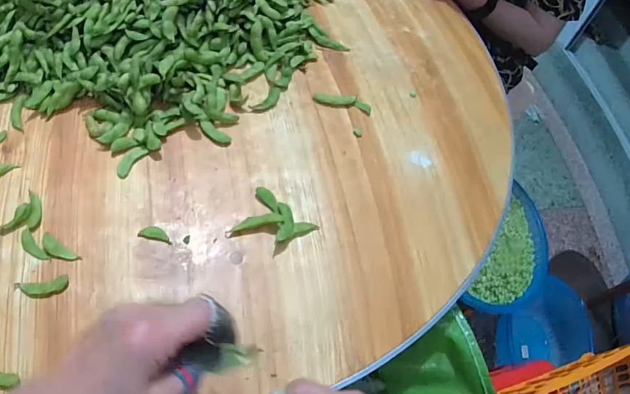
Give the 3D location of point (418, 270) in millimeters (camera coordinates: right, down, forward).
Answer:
(110, 70, 455)

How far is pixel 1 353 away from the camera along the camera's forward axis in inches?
11.69

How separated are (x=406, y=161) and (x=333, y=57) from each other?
172 mm

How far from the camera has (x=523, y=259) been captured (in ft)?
3.163

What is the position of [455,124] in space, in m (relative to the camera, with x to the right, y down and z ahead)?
(0.193, -0.103, 0.580)

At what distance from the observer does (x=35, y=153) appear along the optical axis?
1.336ft

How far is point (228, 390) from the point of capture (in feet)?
1.113

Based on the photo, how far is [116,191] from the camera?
40.6 cm

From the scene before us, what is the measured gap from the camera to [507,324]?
118.1cm

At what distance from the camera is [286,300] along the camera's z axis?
1.304ft

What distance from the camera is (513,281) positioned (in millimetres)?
938

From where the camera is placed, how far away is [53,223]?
1.224ft

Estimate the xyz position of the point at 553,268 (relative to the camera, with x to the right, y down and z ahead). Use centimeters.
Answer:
(95.2, 20.3, 156.2)
